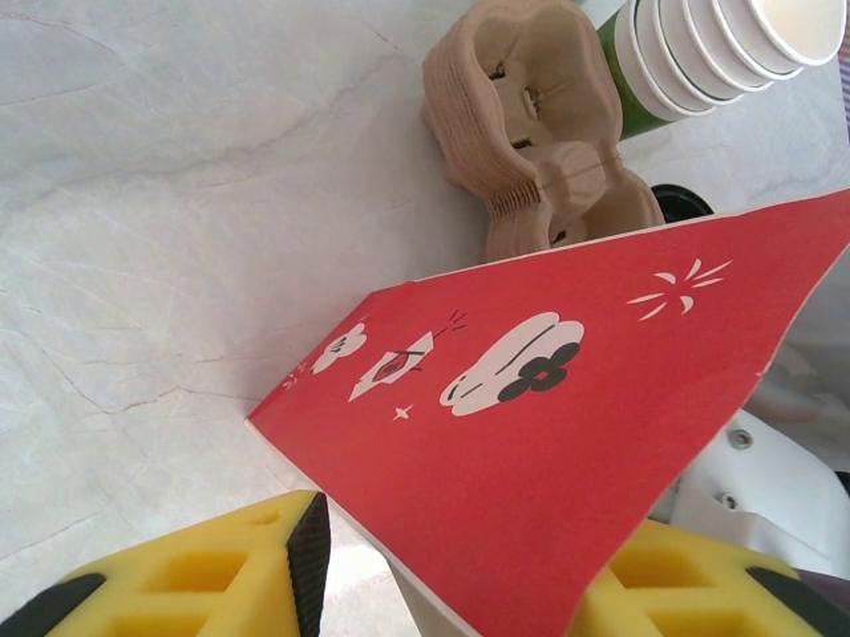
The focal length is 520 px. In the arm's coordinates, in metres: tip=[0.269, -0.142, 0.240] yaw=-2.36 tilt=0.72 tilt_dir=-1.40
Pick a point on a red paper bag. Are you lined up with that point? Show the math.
Red paper bag: pixel (558, 398)
Going straight down, the gripper lands at: (421, 517)
Error right in the picture ≈ 0.018 m
Error up in the picture ≈ 0.021 m
Picture right, in the arm's axes = (cos(yaw), sin(yaw)) = (cos(-2.36), sin(-2.36)) = (-0.710, -0.704)
Picture up, in the arm's axes = (-sin(yaw), cos(yaw)) = (0.704, -0.710)
Move = error right * picture right + error up * picture up = 0.018 * (-0.710, -0.704) + 0.021 * (0.704, -0.710) = (0.002, -0.028) m
Target = tip + move = (0.269, -0.142) + (0.002, -0.028) = (0.271, -0.170) m
Length of the move = sqrt(0.002^2 + (-0.028)^2) = 0.028 m
Lined up (within 0.02 m)? 0.028 >= 0.02, so no
